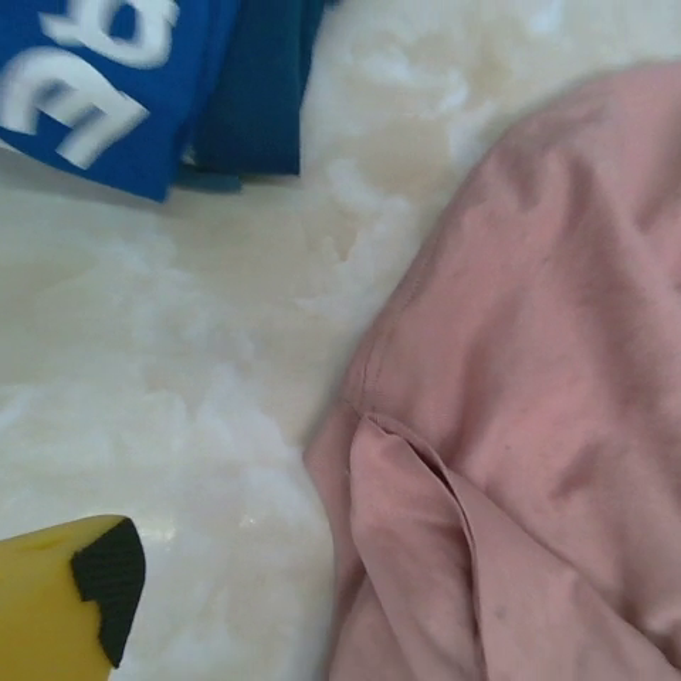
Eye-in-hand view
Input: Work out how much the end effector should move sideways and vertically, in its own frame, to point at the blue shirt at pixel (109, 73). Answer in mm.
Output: Go 84 mm left and 73 mm up.
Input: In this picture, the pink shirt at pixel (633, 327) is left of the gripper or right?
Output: Right!
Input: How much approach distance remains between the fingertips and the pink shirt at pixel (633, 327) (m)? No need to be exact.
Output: Still 0.11 m.
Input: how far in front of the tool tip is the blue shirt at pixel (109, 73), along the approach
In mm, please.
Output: The blue shirt at pixel (109, 73): 98 mm.
